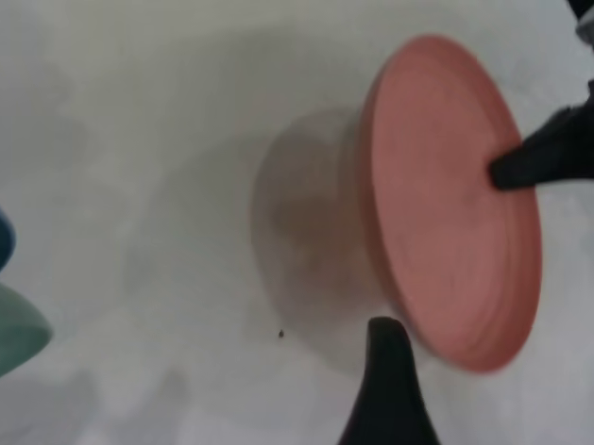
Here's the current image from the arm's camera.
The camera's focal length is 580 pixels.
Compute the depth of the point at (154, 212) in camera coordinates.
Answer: 0.359 m
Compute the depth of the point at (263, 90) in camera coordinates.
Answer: 0.428 m
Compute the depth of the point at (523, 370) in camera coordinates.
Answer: 0.474 m
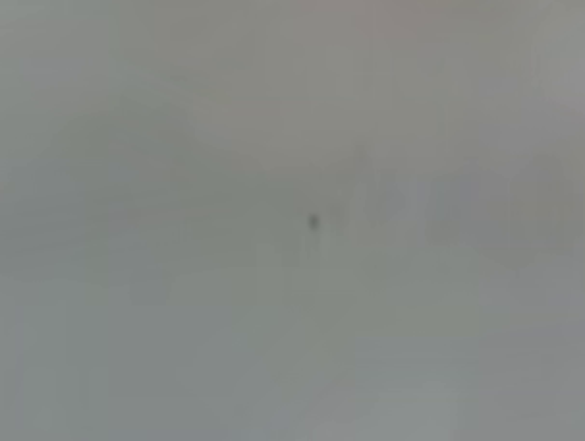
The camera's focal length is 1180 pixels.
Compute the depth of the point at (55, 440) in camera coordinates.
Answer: 0.452 m
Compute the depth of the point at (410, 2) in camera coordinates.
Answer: 0.525 m
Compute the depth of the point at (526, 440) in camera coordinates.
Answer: 0.466 m
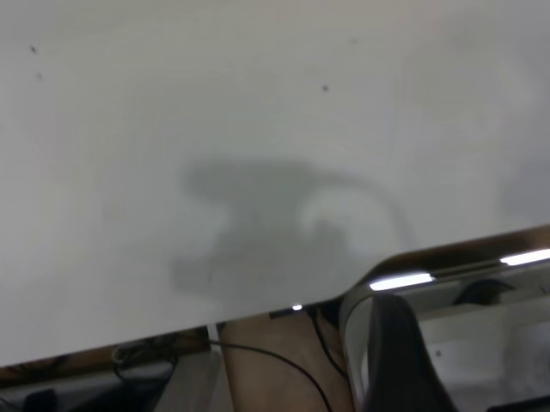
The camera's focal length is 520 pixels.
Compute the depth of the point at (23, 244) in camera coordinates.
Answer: 0.394 m
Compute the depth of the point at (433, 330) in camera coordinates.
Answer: 0.720 m
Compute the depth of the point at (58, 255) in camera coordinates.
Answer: 0.395 m
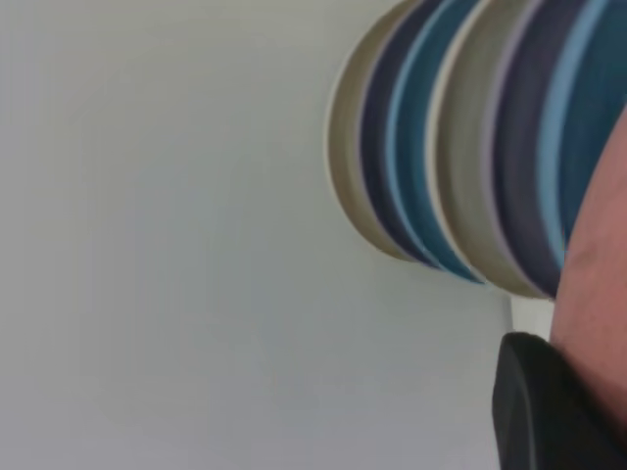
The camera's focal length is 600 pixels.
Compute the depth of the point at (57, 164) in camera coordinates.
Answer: 0.461 m
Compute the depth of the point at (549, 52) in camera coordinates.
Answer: 0.264 m
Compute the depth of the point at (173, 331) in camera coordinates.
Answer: 0.496 m
